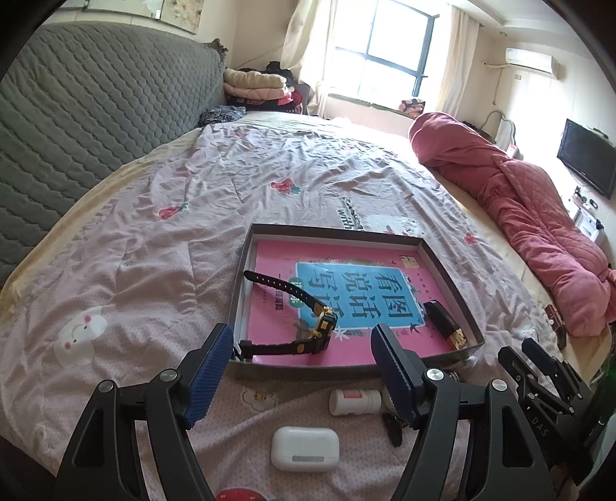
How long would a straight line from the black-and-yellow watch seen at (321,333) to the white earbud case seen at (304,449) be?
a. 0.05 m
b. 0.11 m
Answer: b.
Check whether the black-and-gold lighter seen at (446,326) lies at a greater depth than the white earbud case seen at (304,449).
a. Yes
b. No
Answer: a.
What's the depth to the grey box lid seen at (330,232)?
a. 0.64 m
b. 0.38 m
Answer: b.
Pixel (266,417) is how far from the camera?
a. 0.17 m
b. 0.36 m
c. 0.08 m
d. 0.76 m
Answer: a.
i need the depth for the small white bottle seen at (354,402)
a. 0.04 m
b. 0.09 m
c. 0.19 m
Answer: c.
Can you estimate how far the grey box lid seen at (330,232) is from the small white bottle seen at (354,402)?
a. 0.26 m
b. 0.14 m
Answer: a.
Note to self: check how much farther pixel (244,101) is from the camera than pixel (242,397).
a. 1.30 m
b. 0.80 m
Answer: a.
